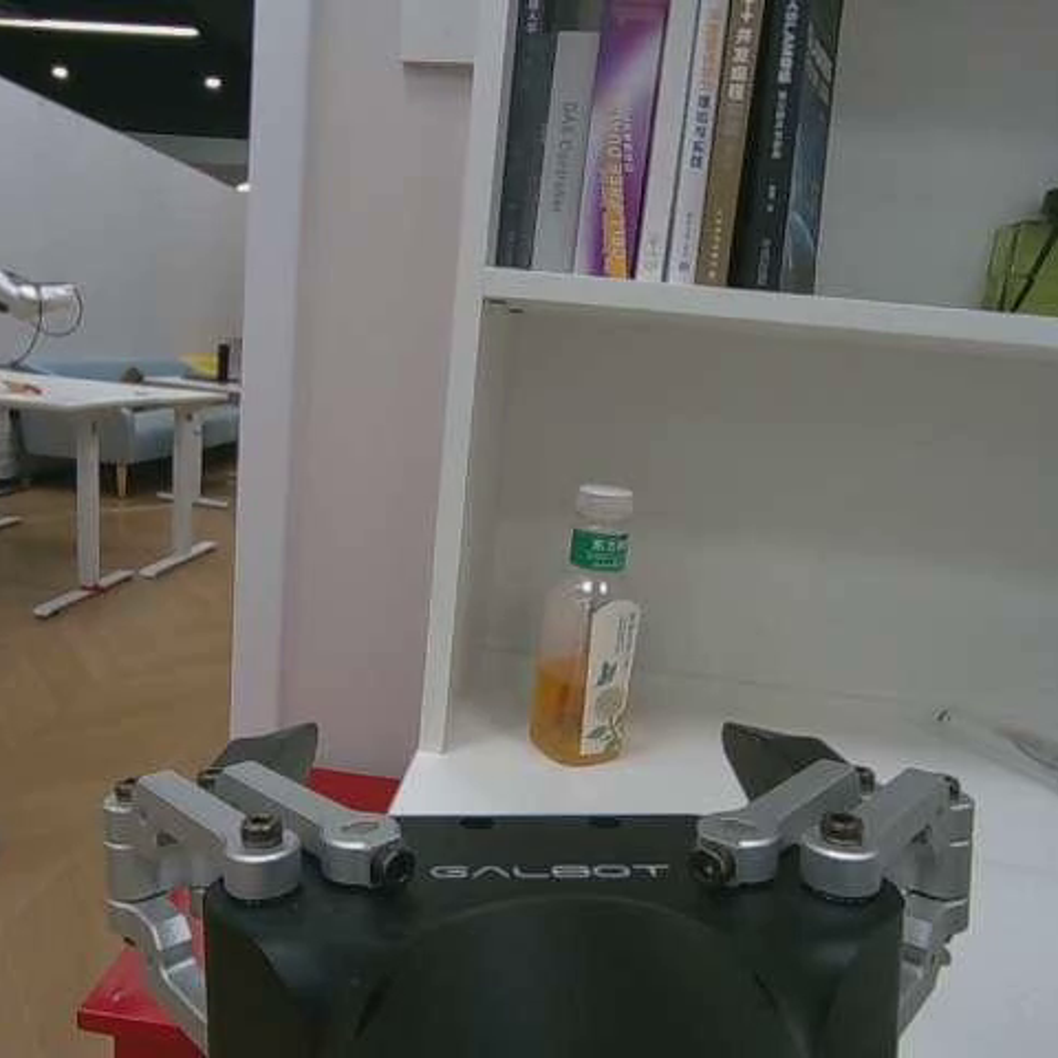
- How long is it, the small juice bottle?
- 0.203 meters
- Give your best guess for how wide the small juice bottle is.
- 0.068 meters
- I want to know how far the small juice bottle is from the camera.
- 0.614 meters
